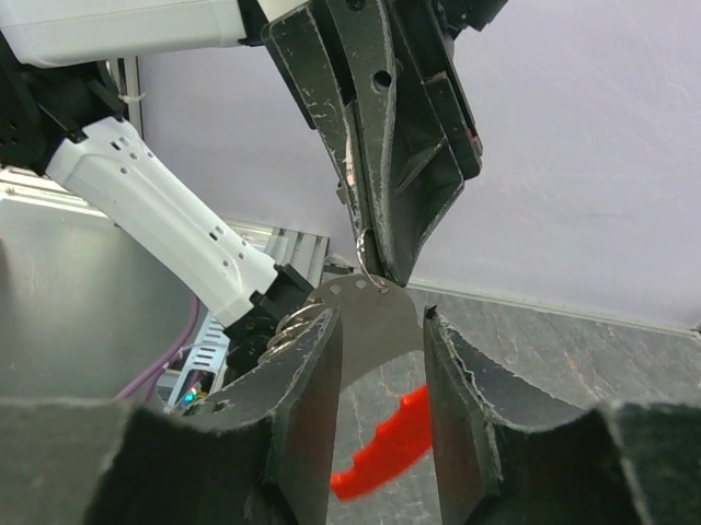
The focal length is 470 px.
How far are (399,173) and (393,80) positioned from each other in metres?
0.04

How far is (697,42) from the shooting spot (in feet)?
1.81

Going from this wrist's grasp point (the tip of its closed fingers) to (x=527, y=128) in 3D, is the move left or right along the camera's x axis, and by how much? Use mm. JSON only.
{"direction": "right", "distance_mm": 236}

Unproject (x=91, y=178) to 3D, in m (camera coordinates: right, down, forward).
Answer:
(-0.203, -0.066, 0.388)

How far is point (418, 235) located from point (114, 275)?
54.3cm

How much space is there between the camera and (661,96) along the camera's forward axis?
597mm

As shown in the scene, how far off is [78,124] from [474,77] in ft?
1.50

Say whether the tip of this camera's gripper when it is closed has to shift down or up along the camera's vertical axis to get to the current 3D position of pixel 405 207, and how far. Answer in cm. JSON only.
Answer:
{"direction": "up", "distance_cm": 4.0}

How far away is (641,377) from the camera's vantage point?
0.65m

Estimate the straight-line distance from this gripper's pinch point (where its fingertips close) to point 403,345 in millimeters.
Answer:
36

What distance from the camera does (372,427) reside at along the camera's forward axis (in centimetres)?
51.6

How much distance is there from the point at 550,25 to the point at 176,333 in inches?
22.97

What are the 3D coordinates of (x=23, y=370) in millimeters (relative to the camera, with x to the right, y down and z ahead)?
(-327, 109, 500)

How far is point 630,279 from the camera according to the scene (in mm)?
783

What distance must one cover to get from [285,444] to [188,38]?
0.986 feet

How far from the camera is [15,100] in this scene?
34.3cm

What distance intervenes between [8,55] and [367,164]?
296mm

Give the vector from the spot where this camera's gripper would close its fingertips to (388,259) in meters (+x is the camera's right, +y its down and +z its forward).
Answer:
(0.004, -0.018, 0.023)

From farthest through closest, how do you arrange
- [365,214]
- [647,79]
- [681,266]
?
[681,266] > [647,79] > [365,214]

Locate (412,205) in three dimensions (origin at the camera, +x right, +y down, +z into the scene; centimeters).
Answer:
(2.6, -2.4, 19.7)

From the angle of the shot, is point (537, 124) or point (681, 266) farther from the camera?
point (681, 266)

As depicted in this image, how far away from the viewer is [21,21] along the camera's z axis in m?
0.32

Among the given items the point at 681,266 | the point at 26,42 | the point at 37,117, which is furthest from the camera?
the point at 681,266

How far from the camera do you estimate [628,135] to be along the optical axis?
0.63 meters

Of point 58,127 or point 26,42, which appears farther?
point 58,127

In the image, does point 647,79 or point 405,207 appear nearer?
point 405,207

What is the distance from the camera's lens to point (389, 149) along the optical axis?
0.18m
